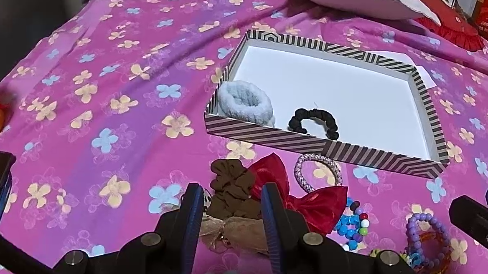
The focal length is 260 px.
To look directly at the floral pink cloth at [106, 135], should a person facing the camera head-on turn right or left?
right
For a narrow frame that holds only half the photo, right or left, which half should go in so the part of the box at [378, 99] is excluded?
left
